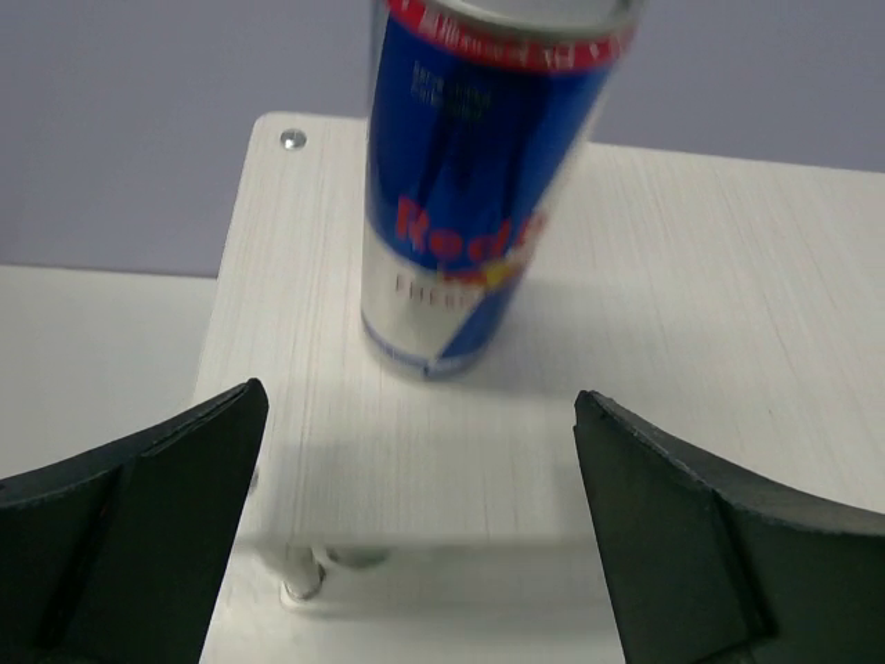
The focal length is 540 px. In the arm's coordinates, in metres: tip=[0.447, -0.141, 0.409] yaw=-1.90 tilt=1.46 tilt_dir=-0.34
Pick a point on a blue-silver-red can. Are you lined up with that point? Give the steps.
Blue-silver-red can: at (470, 192)
Where the gripper would land if lowered straight down: (402, 457)
Offset right in the picture: about 0.004 m
Offset up in the picture: about 0.028 m
Picture right, in the arm's axes = (cos(yaw), sin(yaw)) = (cos(-1.90), sin(-1.90)) = (-0.323, -0.946)
Picture up, in the arm's axes = (-sin(yaw), cos(yaw)) = (0.946, -0.323)
Move = offset right * picture right + offset up * picture up = 0.004 * (-0.323, -0.946) + 0.028 * (0.946, -0.323) = (0.025, -0.013) m
Goal = tip + move = (0.447, -0.141) + (0.025, -0.013) = (0.472, -0.154) m
Length of the move = sqrt(0.025^2 + (-0.013)^2) = 0.028 m
Lined up (within 0.02 m)? 0.028 >= 0.02, so no
